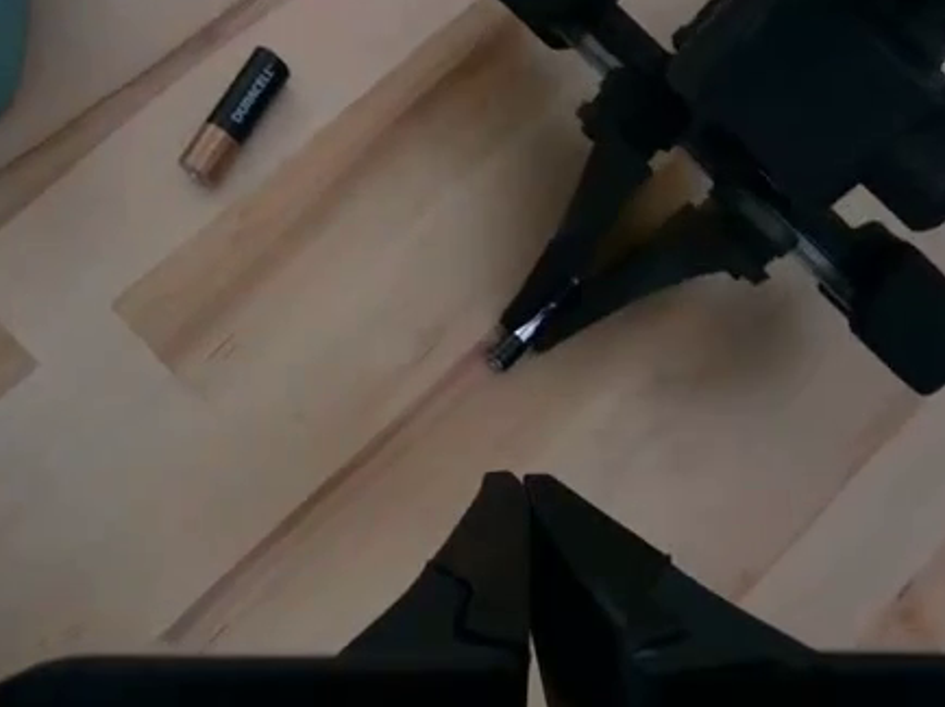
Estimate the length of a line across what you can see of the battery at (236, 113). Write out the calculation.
True size ~ 5.0 cm
Edges: (193, 177), (277, 55)
Size in the image = sqrt((277 - 193)**2 + (177 - 55)**2) = 148 px
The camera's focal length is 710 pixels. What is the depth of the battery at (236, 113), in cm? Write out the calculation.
Distance = focal length * true size / size in the image = 710 * 5.0 / 148 = 24.0 cm
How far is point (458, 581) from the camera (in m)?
0.070
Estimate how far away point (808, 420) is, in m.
0.272
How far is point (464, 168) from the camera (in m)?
0.255
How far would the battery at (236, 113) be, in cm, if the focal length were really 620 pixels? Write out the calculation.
Distance = focal length * true size / size in the image = 620 * 5.0 / 148 = 20.9 cm
